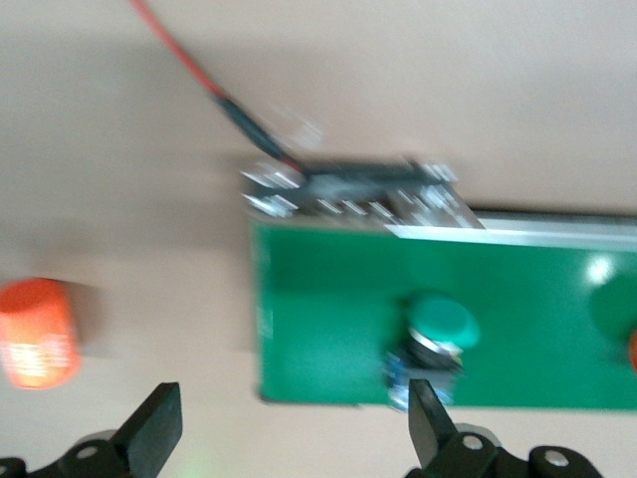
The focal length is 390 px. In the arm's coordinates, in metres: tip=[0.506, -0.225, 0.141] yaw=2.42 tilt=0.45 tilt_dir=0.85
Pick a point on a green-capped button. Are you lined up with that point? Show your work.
Green-capped button: at (438, 334)
Where the gripper would land: (303, 278)
Error right in the picture ≈ 0.080 m
Error up in the picture ≈ -0.029 m
Picture right, in the arm's axes = (cos(yaw), sin(yaw)) = (cos(2.42), sin(2.42)) = (-0.751, 0.661)
Picture up, in the arm's axes = (-sin(yaw), cos(yaw)) = (-0.661, -0.751)
Move = error right × picture right + error up × picture up = 0.080 × (-0.751, 0.661) + (-0.029) × (-0.661, -0.751) = (-0.041, 0.075) m
New position = tip + move = (0.506, -0.225) + (-0.041, 0.075) = (0.465, -0.150) m
Distance to move = √((-0.041)² + 0.075²) = 0.085 m
Lined up (within 0.02 m)? 0.085 ≥ 0.02, so no
